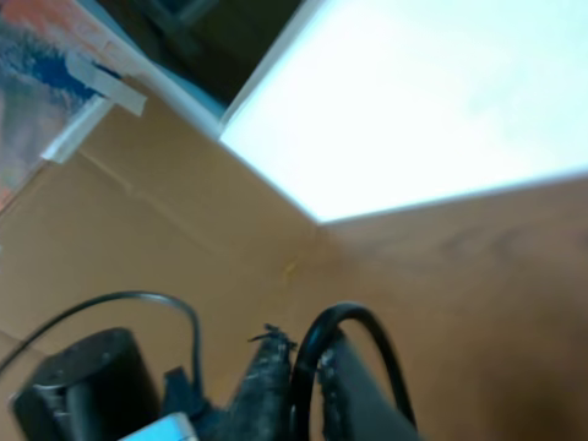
Relative to the camera, the spot at 17,47 sits at a depth of 84.9 centimetres.
Measured from the camera, the closer of the spot at 326,350 and the spot at 34,312 is the spot at 326,350.
Comparing the spot at 308,172 with the spot at 286,245, the object at greater depth is the spot at 286,245.
The depth of the spot at 266,134 is 85.0 centimetres.
The estimated depth of the spot at 195,265 from the camera is 94.8 centimetres.
The spot at 34,312 and the spot at 195,265 are 33.7 centimetres apart.
